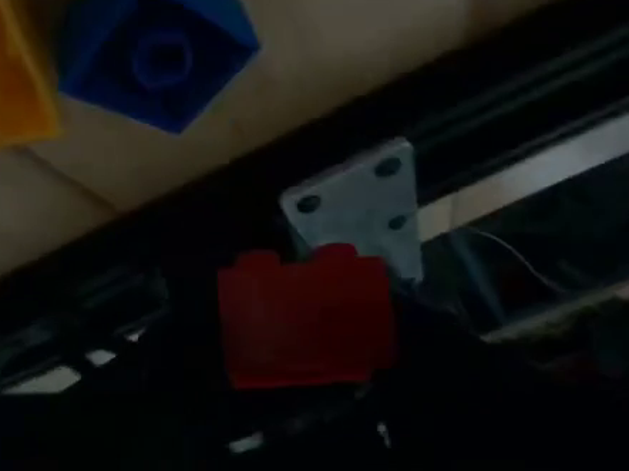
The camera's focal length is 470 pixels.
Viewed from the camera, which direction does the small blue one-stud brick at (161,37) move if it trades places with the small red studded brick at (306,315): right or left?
right

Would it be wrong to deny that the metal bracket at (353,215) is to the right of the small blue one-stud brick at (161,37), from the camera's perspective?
yes

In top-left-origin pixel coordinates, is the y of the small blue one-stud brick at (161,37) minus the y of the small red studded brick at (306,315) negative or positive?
negative

